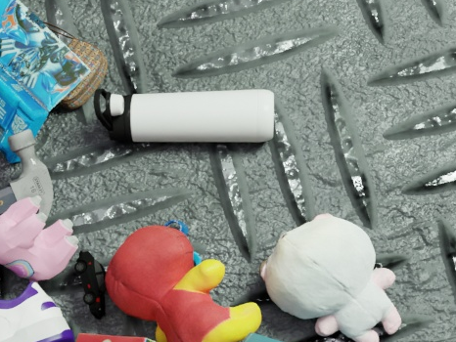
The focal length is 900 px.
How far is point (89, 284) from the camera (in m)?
1.156
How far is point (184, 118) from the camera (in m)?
1.155
